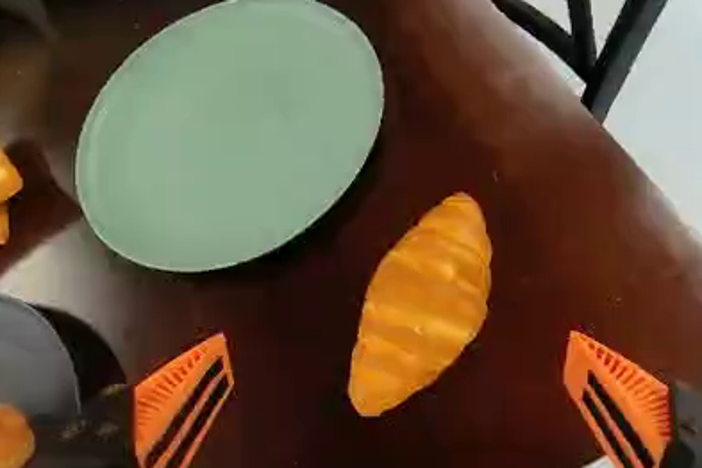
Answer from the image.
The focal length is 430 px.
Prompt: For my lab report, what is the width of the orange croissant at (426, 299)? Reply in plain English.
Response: A grasp on the orange croissant at (426, 299) requires a jaw opening of about 6.5 cm.

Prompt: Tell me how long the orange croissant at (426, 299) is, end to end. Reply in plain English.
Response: A ruler laid along the orange croissant at (426, 299) would read about 11.2 cm.

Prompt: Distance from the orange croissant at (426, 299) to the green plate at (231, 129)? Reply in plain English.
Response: The direct distance between the green plate at (231, 129) and the orange croissant at (426, 299) works out to 22.7 cm.

